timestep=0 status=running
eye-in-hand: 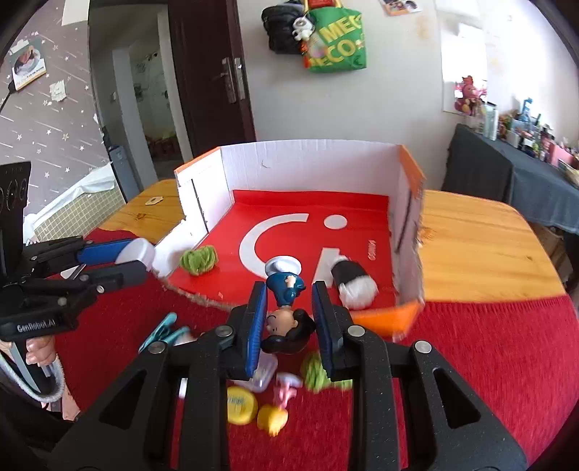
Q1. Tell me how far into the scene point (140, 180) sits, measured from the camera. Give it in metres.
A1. 2.32 m.

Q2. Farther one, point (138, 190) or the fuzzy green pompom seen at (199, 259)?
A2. Point (138, 190).

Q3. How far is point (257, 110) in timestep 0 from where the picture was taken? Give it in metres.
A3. 1.33 m.

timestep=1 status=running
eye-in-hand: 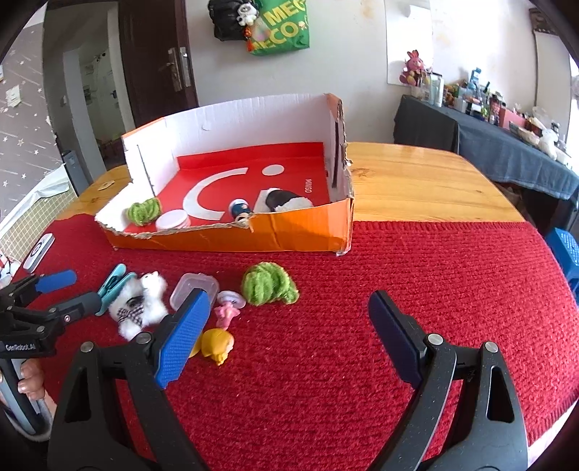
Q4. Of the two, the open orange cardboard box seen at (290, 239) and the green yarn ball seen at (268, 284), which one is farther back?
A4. The open orange cardboard box.

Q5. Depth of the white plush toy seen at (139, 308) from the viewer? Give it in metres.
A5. 0.14 m.

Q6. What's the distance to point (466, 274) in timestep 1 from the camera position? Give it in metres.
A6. 0.15 m.

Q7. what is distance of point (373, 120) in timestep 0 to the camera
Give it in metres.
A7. 1.11 m.

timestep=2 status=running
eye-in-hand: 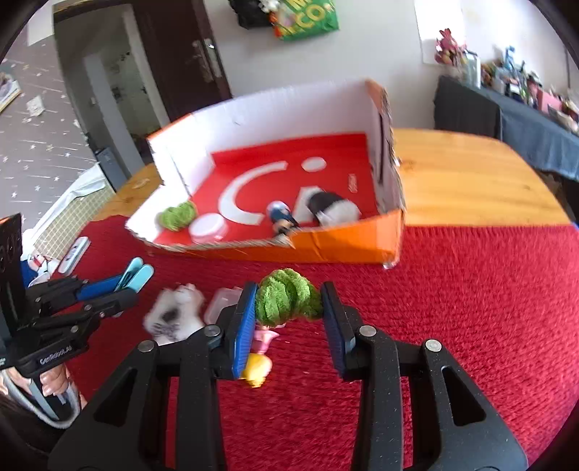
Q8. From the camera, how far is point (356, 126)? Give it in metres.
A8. 0.28 m.

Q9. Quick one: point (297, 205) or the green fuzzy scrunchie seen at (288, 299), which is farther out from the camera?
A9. Point (297, 205).

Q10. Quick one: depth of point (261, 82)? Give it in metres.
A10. 1.18 m.

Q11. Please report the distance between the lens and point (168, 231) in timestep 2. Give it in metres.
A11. 0.26 m.

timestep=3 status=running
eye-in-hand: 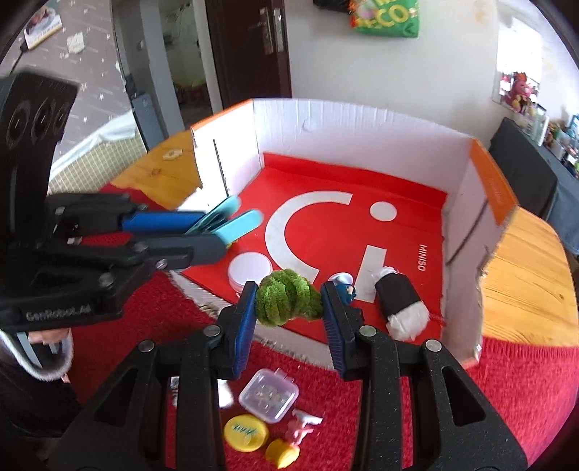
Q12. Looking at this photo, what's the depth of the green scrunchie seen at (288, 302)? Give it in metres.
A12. 0.11 m.

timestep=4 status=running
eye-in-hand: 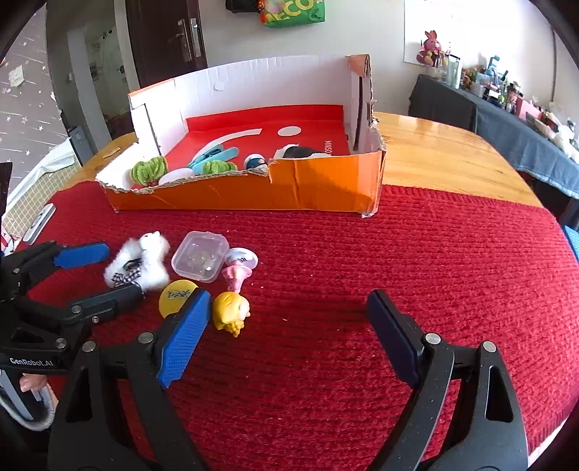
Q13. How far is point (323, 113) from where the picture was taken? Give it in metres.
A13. 0.29 m.

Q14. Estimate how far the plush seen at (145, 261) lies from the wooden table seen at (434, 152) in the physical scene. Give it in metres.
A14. 0.35 m.

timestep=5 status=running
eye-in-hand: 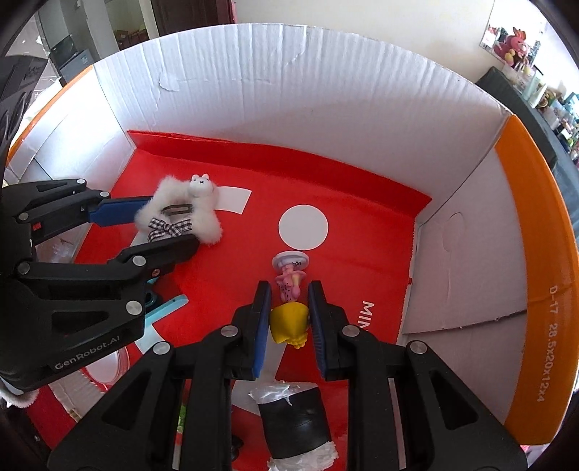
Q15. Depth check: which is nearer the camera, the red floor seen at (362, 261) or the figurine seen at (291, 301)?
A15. The figurine.

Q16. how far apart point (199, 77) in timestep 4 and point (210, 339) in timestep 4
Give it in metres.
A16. 0.35 m.

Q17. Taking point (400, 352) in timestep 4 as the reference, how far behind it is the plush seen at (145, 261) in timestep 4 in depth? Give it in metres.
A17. 0.07 m.

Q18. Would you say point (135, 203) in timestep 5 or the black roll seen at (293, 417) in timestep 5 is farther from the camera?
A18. Point (135, 203) in timestep 5.

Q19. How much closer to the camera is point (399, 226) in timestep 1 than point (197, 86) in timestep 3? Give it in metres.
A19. 3.49 m.

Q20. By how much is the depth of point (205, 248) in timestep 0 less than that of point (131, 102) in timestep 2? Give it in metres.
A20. 3.16 m.

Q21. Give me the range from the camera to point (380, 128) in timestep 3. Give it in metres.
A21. 0.22 m.

